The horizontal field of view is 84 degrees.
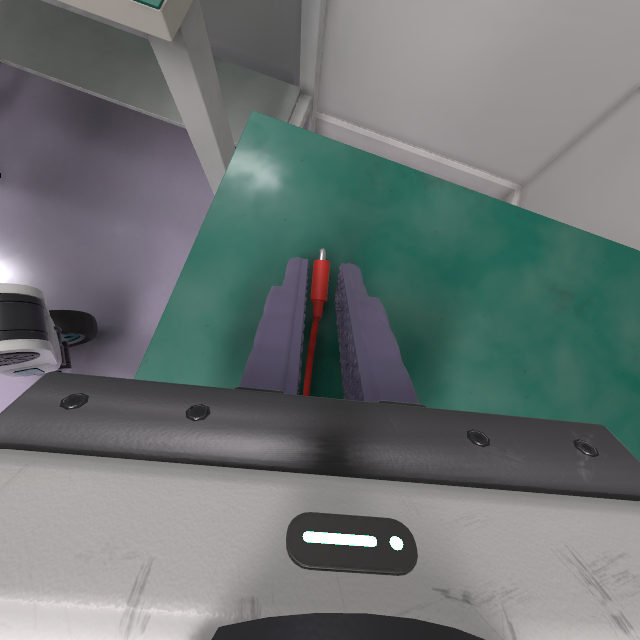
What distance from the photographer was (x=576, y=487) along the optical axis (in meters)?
0.067

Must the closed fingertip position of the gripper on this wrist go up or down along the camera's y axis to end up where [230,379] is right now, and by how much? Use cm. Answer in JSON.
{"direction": "down", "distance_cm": 6.0}

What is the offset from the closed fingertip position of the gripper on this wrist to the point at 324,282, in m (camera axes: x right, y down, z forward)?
(0.002, 0.000, 0.015)

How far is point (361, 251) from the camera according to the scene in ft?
0.781

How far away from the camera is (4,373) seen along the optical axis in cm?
65.0

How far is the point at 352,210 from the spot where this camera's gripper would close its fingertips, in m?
0.066

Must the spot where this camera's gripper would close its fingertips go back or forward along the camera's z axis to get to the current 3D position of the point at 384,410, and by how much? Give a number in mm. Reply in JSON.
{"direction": "back", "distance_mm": 128}

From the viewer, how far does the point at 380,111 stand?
0.975 metres

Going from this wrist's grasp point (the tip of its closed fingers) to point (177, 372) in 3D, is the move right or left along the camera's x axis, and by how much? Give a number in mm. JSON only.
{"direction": "left", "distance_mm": 88}

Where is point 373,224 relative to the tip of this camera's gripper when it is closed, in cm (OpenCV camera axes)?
(3.5, -4.2, 3.5)

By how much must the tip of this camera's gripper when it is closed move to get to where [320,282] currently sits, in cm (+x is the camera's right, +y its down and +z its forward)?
(-0.1, 0.0, 1.4)

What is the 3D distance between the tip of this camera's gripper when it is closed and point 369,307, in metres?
0.062

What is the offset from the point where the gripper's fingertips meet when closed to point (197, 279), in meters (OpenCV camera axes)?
(-0.080, -0.003, 0.019)

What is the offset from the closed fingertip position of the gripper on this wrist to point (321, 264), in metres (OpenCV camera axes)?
(0.000, -0.012, 0.016)

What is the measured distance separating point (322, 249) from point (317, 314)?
43 mm

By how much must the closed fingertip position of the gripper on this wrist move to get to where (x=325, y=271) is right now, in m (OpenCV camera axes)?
(0.002, -0.007, 0.016)

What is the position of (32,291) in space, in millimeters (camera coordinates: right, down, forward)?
(-468, -46, 576)

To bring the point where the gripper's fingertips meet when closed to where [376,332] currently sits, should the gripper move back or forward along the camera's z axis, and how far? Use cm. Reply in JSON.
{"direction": "back", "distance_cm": 7.5}
